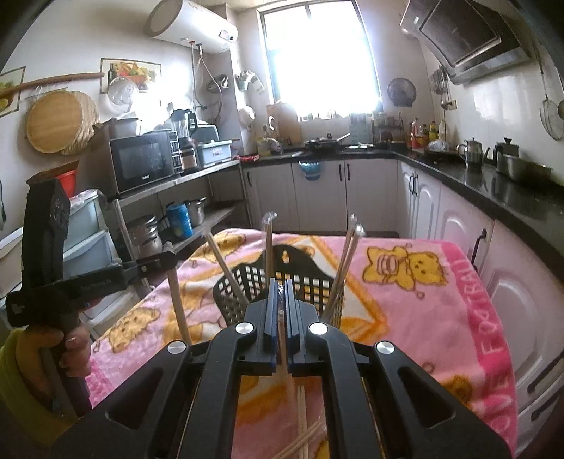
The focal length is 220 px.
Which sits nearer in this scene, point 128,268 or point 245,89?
point 128,268

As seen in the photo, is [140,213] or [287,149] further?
[287,149]

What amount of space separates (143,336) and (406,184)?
1488 mm

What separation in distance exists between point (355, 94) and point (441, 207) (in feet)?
5.508

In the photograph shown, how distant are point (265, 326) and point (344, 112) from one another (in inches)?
87.64

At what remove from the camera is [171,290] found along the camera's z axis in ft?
0.624

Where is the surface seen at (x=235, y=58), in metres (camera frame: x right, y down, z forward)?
(-0.454, -1.765, 1.633)

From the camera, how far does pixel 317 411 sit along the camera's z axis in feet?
0.663

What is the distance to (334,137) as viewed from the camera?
1935mm

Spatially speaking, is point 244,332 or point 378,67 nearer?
point 244,332

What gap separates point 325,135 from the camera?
1959 millimetres

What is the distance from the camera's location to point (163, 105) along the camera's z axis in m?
1.284

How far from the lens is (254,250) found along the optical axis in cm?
63.4

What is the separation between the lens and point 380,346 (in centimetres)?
6.5

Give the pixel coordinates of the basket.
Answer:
[229,294]

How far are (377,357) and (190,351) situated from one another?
0.221 feet

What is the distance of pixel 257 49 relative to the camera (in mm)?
1721

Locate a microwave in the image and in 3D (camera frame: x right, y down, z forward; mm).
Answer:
[140,162], at (-682, -341, 861)

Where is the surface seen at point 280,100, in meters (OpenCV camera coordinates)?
(0.007, -1.370, 1.956)
